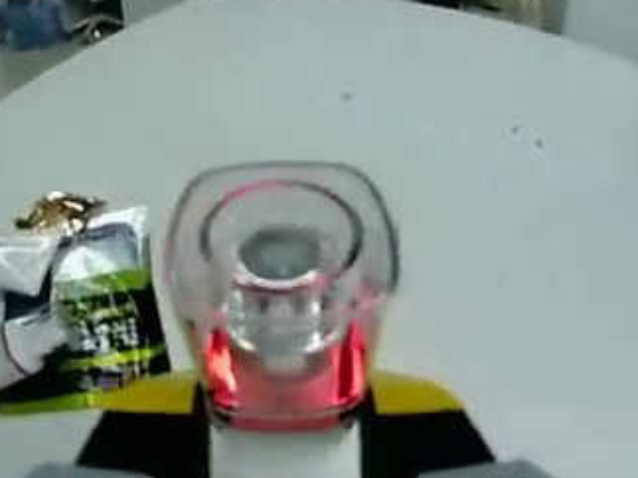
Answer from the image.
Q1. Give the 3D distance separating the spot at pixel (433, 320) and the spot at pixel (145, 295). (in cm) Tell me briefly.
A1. My estimate is 18.2 cm.

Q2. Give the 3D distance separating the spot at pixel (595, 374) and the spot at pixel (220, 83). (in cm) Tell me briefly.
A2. My estimate is 48.4 cm.

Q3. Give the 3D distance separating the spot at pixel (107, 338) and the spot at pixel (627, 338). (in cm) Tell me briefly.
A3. My estimate is 34.8 cm.

